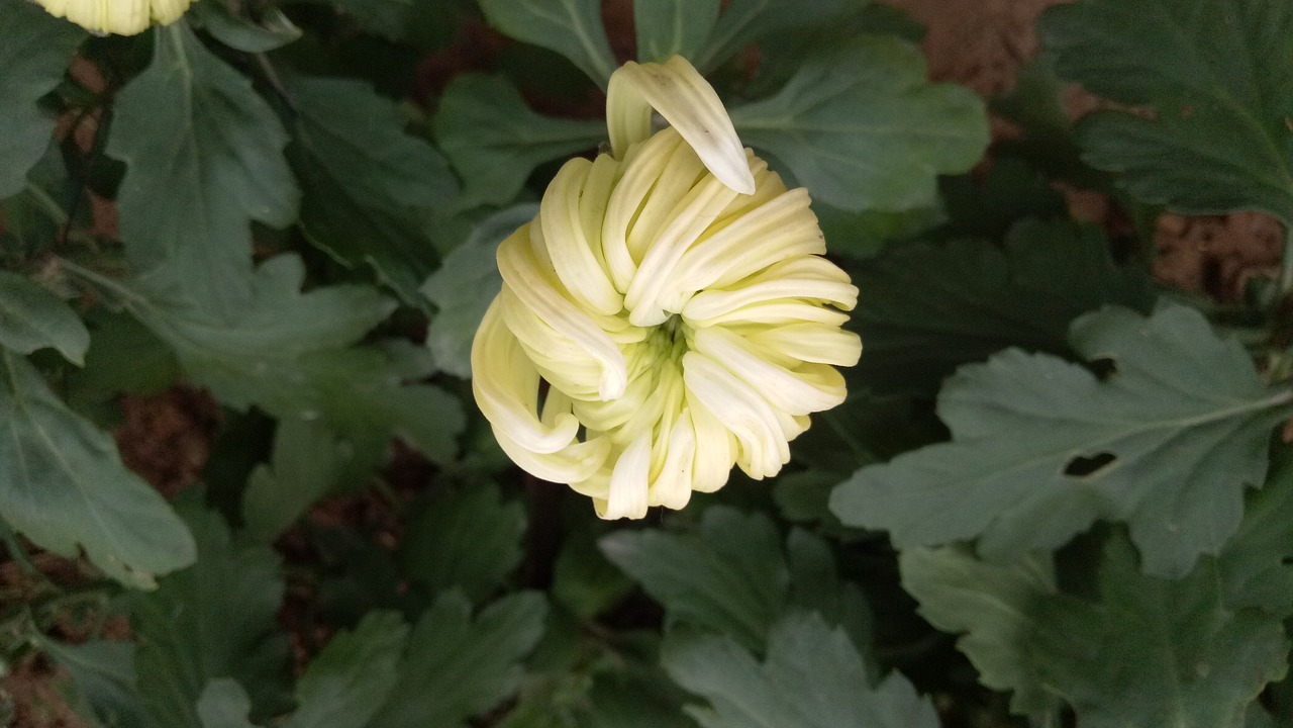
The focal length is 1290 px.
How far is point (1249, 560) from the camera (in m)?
0.295
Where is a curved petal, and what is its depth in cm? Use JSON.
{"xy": [679, 113], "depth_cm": 20.2}
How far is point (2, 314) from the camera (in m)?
0.270
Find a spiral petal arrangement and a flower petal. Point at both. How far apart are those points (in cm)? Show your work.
Spiral petal arrangement: at (663, 309), depth ≈ 21.2 cm
Flower petal: at (560, 311), depth ≈ 20.2 cm
Offset across the image ≈ 1.6 cm
Depth offset = 21.2 - 20.2 = 1.0 cm
Straight-line distance = √(offset across the image² + depth offset²) = √(1.6² + 1.0²) = 1.9 cm
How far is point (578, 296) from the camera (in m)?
0.207
